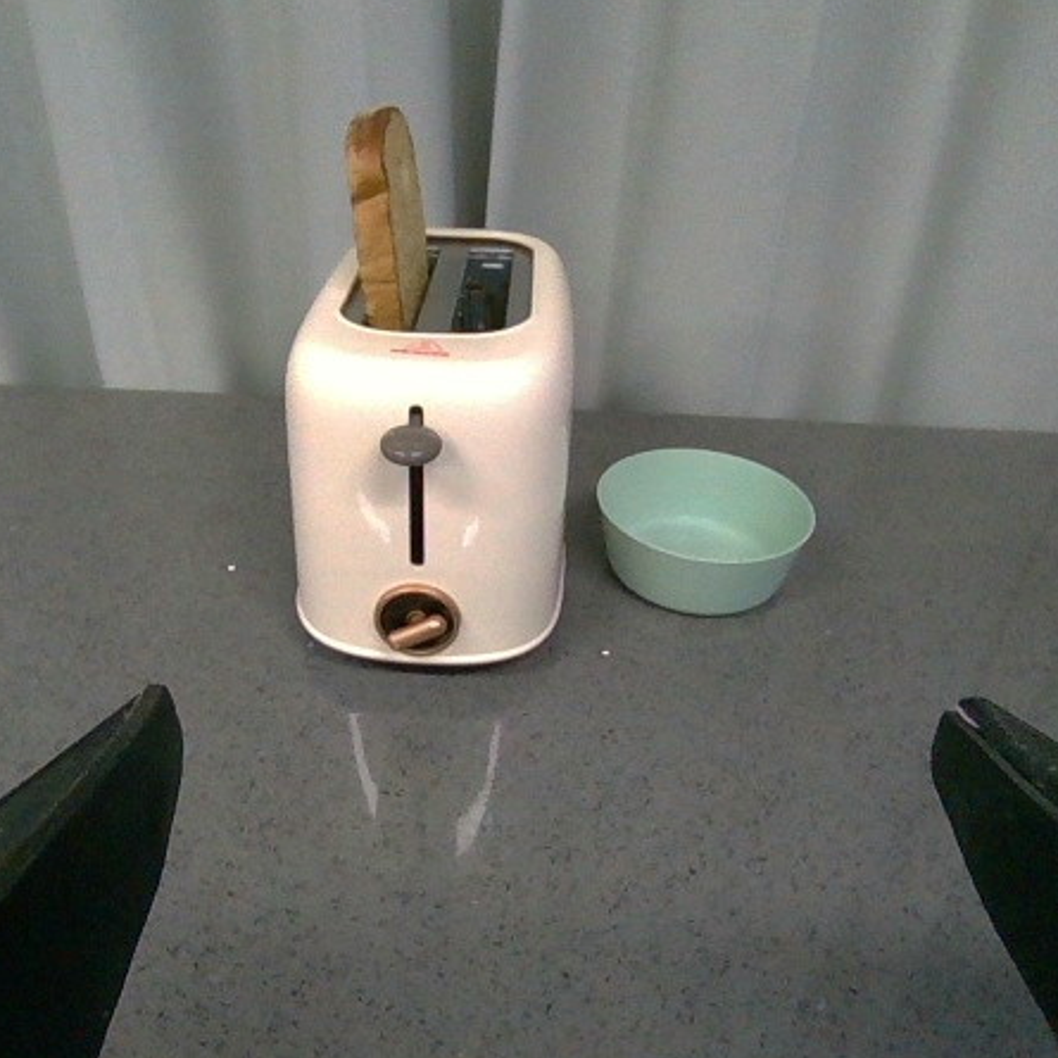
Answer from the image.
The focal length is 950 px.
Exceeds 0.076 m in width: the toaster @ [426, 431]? Yep.
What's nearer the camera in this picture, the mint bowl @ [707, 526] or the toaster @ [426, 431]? The toaster.
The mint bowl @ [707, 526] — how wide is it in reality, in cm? About 11.3 cm.
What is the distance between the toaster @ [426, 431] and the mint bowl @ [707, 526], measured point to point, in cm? About 26.5 cm.
